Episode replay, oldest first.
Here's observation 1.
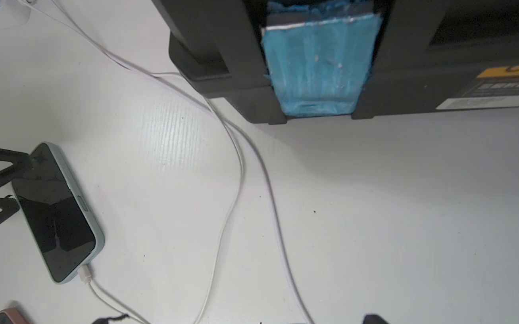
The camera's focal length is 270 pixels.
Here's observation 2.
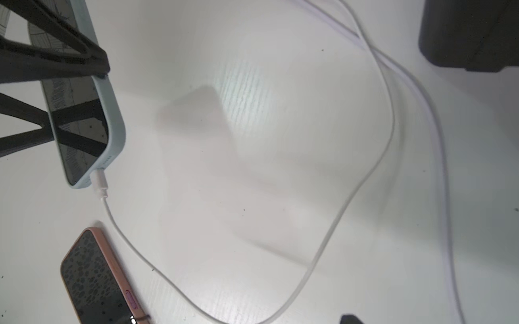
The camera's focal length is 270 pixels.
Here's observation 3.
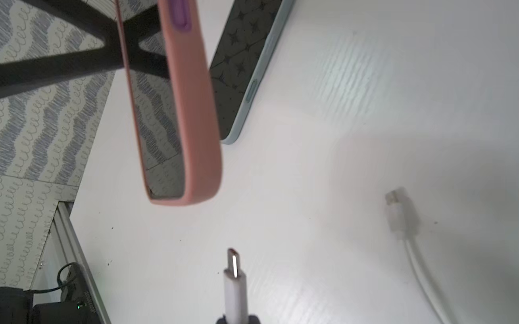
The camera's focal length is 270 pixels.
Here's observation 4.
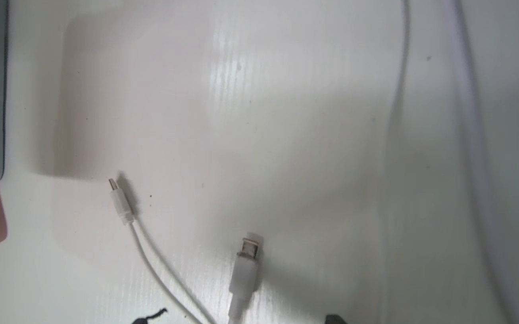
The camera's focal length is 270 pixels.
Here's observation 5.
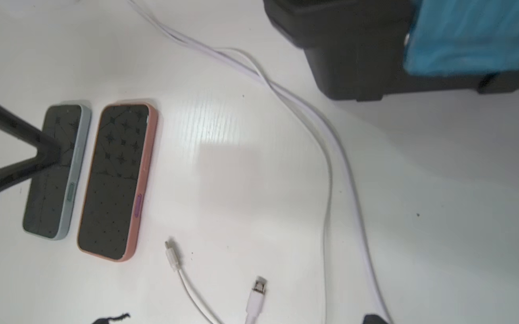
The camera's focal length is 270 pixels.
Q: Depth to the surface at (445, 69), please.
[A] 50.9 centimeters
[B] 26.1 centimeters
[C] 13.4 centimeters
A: C
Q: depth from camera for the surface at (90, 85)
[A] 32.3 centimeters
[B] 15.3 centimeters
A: A
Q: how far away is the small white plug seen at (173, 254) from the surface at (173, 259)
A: 0.4 centimeters
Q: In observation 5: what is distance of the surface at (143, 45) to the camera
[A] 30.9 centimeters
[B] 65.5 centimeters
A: A
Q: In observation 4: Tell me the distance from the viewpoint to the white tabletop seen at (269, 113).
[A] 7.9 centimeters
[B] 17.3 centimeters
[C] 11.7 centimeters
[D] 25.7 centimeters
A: C
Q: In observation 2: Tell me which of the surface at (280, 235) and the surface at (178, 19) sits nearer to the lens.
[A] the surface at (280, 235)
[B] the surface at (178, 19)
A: A
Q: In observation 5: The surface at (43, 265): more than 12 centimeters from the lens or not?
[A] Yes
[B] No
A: A
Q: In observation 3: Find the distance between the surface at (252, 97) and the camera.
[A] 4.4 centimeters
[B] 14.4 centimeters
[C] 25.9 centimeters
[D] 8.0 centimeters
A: C
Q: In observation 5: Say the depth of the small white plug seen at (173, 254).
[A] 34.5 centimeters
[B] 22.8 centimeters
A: B
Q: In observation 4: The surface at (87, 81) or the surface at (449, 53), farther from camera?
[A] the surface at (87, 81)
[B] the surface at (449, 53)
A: A
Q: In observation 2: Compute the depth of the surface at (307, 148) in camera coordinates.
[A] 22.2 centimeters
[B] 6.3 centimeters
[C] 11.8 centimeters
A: A
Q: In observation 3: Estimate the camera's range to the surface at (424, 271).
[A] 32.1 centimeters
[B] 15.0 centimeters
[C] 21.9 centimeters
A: B
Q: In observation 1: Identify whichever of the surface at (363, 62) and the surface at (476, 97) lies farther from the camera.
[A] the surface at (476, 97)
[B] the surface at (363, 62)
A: A
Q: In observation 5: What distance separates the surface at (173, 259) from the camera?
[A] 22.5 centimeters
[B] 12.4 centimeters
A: A
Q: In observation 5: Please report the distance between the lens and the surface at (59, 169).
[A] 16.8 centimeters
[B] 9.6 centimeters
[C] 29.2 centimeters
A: C
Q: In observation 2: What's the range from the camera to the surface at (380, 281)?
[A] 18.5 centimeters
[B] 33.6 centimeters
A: A
